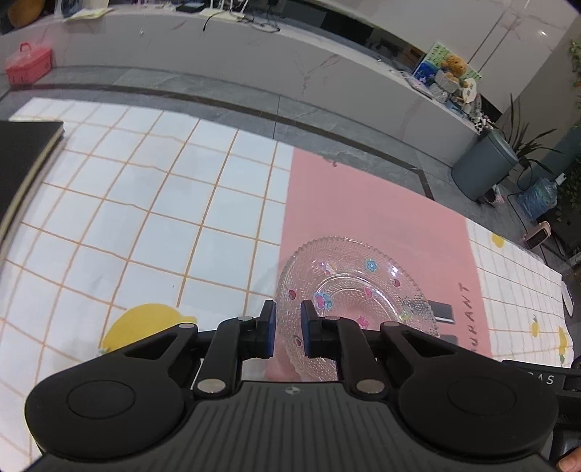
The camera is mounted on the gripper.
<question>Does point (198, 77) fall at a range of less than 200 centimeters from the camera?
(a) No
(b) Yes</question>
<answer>b</answer>
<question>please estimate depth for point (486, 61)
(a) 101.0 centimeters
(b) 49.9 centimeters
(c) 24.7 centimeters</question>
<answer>a</answer>
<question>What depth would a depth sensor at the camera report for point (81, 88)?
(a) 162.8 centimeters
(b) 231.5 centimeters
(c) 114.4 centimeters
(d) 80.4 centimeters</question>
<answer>d</answer>
